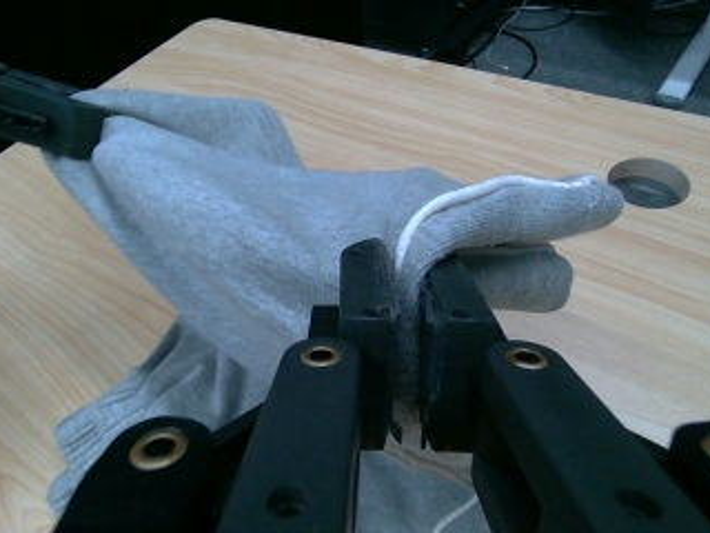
lens-to-cloth seen at (231,223) distance ... 14.1cm
the surface at (132,405) z distance from camera ... 27.8cm
the surface at (431,223) camera depth ... 9.6cm
range the surface at (504,32) to the cloth seen at (231,223) ... 183.0cm
the surface at (504,72) z-depth ... 153.2cm
range to the surface at (502,238) ... 10.7cm
